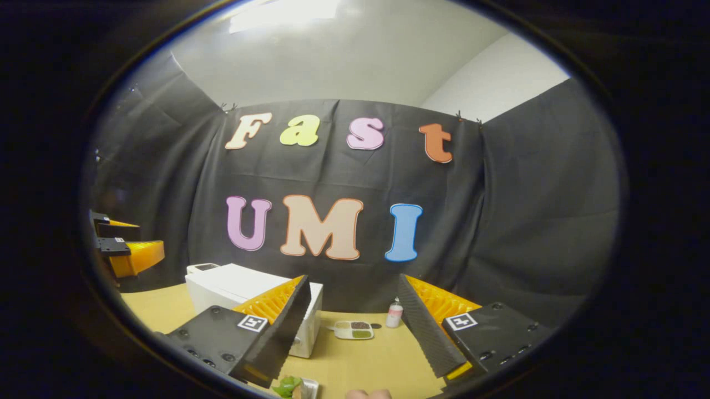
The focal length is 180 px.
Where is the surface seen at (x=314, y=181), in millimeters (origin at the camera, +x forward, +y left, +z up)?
(830, 200, 119)

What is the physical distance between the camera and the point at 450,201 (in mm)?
826

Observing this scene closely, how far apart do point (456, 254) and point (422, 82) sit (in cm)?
241.4

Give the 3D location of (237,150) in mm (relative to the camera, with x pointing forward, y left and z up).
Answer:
(869, 734, 372)

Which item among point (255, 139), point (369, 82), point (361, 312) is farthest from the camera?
point (369, 82)

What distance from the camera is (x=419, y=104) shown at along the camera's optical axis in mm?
2259

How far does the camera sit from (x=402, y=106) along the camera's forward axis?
0.965 m

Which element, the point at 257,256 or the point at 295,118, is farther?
the point at 295,118

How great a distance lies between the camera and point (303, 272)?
771 mm

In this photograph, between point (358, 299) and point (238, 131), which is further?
point (238, 131)

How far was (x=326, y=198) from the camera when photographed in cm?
81.6

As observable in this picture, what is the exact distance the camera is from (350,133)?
0.892 meters

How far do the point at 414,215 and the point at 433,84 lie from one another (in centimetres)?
229.6

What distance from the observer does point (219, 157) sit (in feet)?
2.814

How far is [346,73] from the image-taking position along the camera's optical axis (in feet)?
5.429

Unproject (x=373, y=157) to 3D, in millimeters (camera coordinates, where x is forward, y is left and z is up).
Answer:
(867, -87, 266)

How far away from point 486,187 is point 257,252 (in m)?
1.305

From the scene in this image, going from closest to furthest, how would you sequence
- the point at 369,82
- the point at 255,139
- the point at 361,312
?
the point at 361,312 → the point at 255,139 → the point at 369,82

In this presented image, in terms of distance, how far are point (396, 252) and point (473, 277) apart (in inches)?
18.53

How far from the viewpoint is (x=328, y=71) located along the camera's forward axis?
61.82 inches

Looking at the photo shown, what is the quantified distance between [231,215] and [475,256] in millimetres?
1345

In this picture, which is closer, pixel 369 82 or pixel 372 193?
pixel 372 193

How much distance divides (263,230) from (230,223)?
0.234 m
